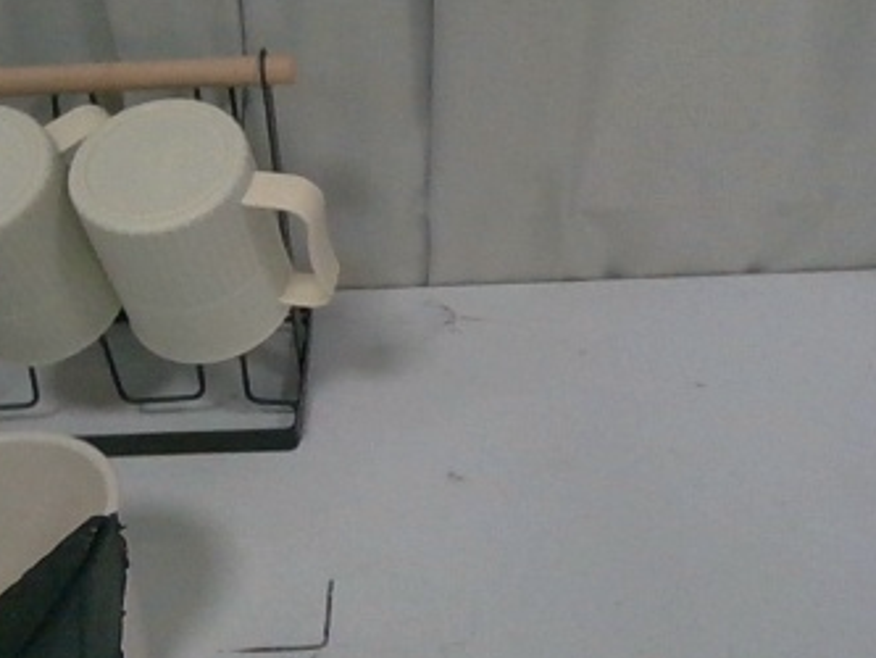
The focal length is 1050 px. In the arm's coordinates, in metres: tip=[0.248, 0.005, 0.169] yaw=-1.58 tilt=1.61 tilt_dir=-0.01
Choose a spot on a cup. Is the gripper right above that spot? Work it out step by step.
Cup: at (174, 201)
Spot straight below the gripper: below the picture
Offset right in the picture ≈ -0.110 m
Offset up in the picture ≈ 0.303 m
Picture right, in the arm's axes = (cos(yaw), sin(yaw)) = (cos(-1.58), sin(-1.58)) = (-0.009, -1.000)
Picture up, in the arm's axes = (-sin(yaw), cos(yaw)) = (1.000, -0.009)
Move = offset right × picture right + offset up × picture up = -0.110 × (-0.009, -1.000) + 0.303 × (1.000, -0.009) = (0.304, 0.107) m
Target = tip + move = (0.248, 0.005) + (0.304, 0.107) = (0.552, 0.112) m
Length of the move = √(0.304² + 0.107²) = 0.322 m
Lined up (within 0.02 m)? 0.322 ≥ 0.02, so no
